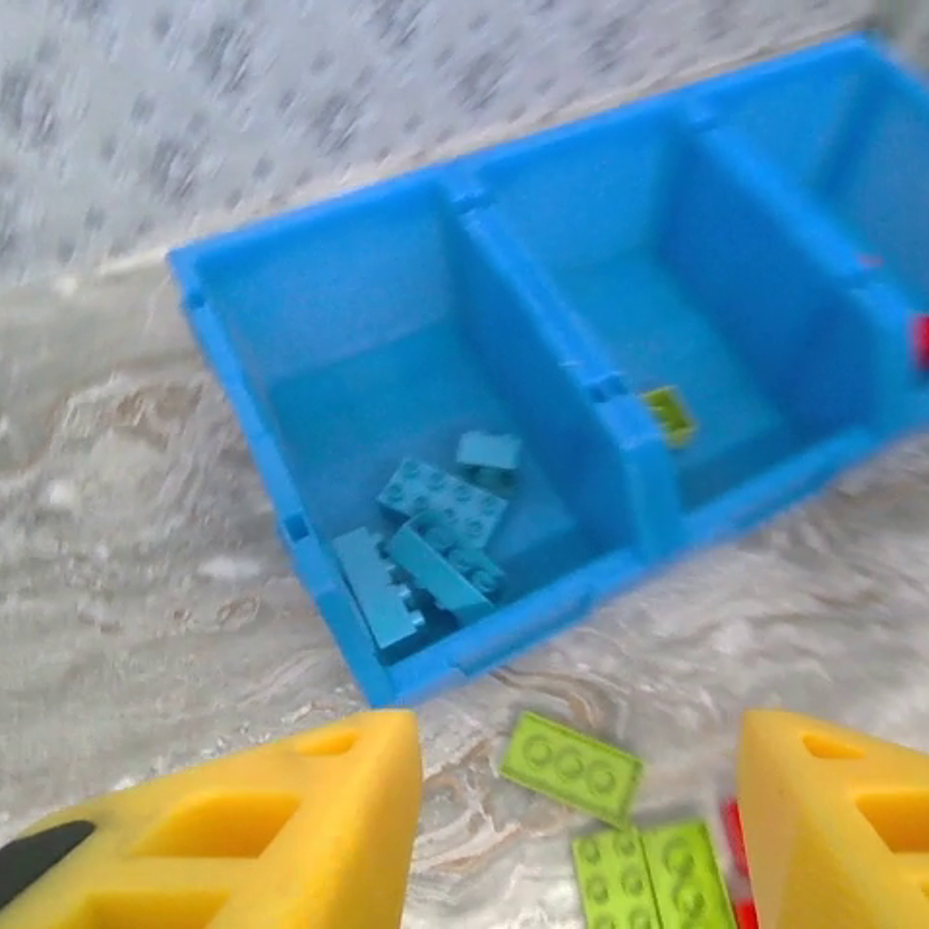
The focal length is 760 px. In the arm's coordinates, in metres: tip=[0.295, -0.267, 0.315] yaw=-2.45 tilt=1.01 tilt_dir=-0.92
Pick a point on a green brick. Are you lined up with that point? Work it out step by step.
Green brick: pixel (550, 759)
Where the gripper would land, going straight down: (535, 887)
Error right in the picture ≈ 0.005 m
Error up in the picture ≈ 0.053 m
Picture right, in the arm's axes = (cos(yaw), sin(yaw)) = (cos(-2.45), sin(-2.45)) = (-0.770, -0.638)
Picture up, in the arm's axes = (-sin(yaw), cos(yaw)) = (0.638, -0.770)
Move = error right × picture right + error up × picture up = 0.005 × (-0.770, -0.638) + 0.053 × (0.638, -0.770) = (0.030, -0.044) m
New position = tip + move = (0.295, -0.267) + (0.030, -0.044) = (0.325, -0.311) m
Length of the move = √(0.030² + (-0.044)²) = 0.053 m
Lined up (within 0.02 m)? 0.053 ≥ 0.02, so no
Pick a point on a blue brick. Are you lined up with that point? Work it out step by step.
Blue brick: pixel (422, 488)
Where the gripper would land, going straight down: (535, 887)
Error right in the picture ≈ -0.067 m
Error up in the picture ≈ 0.188 m
Picture right, in the arm's axes = (cos(yaw), sin(yaw)) = (cos(-2.45), sin(-2.45)) = (-0.770, -0.638)
Picture up, in the arm's axes = (-sin(yaw), cos(yaw)) = (0.638, -0.770)
Move = error right × picture right + error up × picture up = -0.067 × (-0.770, -0.638) + 0.188 × (0.638, -0.770) = (0.172, -0.102) m
New position = tip + move = (0.295, -0.267) + (0.172, -0.102) = (0.467, -0.369) m
Length of the move = √(0.172² + (-0.102)²) = 0.200 m
Lined up (within 0.02 m)? 0.200 ≥ 0.02, so no
